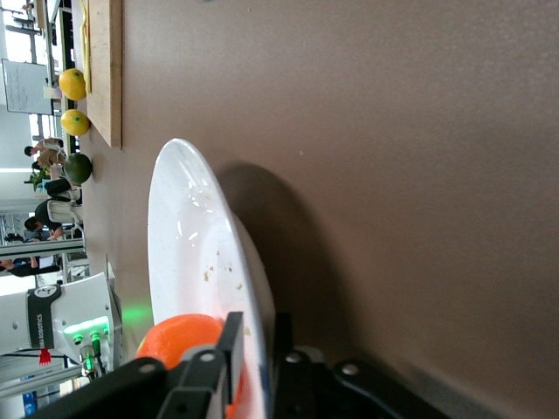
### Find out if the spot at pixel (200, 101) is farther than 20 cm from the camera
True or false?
true

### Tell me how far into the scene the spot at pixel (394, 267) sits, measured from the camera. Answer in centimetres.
12.4 cm

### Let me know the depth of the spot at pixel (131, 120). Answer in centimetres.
46.7 cm

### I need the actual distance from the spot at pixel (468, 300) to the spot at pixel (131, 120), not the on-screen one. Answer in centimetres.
47.6 cm

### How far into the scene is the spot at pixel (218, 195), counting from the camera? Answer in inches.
6.2 in

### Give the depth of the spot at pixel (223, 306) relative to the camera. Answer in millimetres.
226 mm

